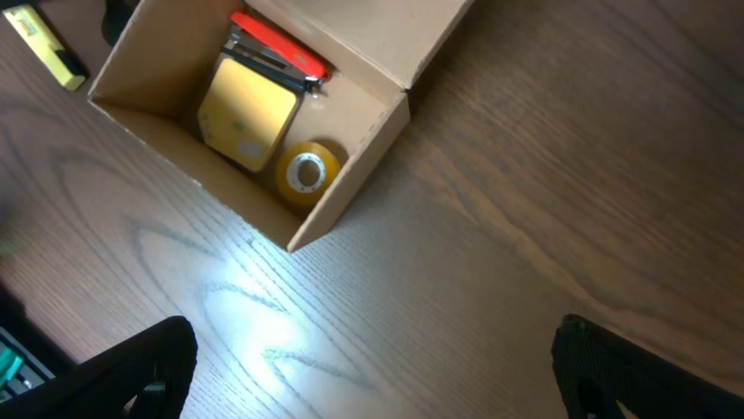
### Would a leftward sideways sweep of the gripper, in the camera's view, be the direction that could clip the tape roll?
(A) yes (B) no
A

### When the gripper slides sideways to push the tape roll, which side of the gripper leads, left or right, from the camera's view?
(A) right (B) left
B

